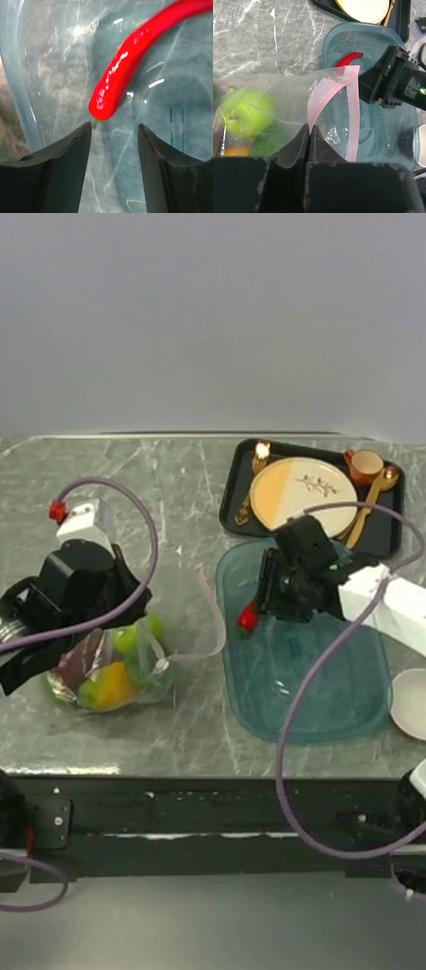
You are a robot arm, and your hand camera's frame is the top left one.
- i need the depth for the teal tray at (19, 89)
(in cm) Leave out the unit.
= 26.4
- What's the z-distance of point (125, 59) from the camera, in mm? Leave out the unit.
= 151
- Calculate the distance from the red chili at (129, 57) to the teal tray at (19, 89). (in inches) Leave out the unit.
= 7.4
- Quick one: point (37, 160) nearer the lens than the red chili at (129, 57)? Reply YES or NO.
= YES.
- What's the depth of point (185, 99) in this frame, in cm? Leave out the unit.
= 17.1
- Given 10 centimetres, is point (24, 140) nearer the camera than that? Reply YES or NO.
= NO.
